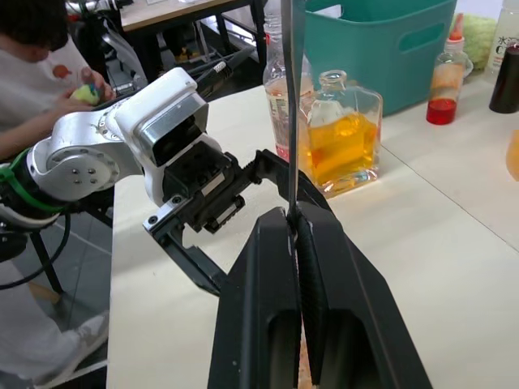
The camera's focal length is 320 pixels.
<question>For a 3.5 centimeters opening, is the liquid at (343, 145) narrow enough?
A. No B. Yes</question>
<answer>A. No</answer>
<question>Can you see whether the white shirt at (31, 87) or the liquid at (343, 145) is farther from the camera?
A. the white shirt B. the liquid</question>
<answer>A. the white shirt</answer>
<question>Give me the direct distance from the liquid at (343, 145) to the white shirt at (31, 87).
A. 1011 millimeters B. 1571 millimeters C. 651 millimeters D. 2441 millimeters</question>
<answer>A. 1011 millimeters</answer>
